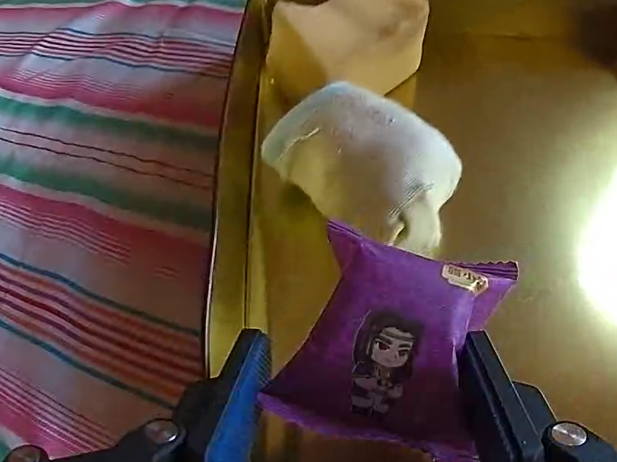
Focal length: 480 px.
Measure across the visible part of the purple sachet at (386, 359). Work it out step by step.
Actual size: about 4.7 cm
Edges: (369, 438), (410, 253)
Size in pixels = sqrt((410 - 369)^2 + (438 - 253)^2) = 189 px
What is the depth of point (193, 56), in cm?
27.5
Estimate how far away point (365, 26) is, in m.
0.220
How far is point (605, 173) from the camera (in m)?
0.233
